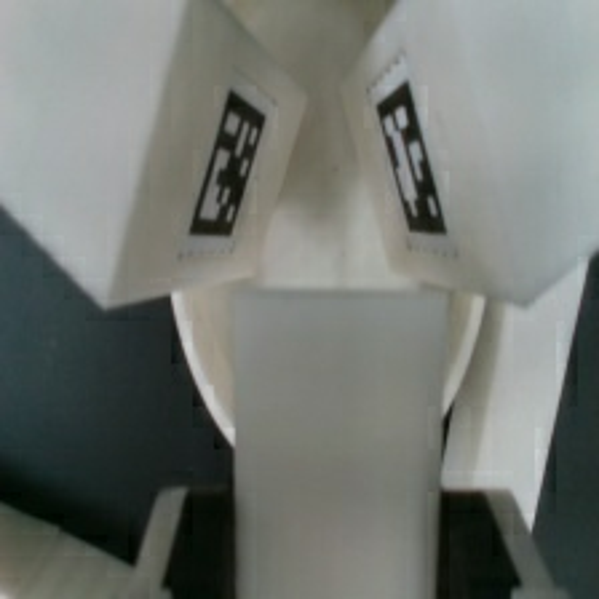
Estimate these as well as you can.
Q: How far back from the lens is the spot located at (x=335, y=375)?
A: 2.9 inches
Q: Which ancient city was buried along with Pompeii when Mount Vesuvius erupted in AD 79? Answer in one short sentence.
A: Herculaneum was also buried by that eruption.
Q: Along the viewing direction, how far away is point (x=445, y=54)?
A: 2.9 inches
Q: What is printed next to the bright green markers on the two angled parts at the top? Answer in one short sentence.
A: The markers aren't green but black and white, and there are only small, unreadable marks beside them.
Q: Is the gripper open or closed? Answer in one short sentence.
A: It's hard to tell from this view which parts are the gripper's jaws, so I can't say if it's open or closed.
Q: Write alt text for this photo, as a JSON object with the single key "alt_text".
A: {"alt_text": "Blurry close-up of pale angular parts, two bearing black-and-white patterned markers, around a rounded cream object on a dark surface."}
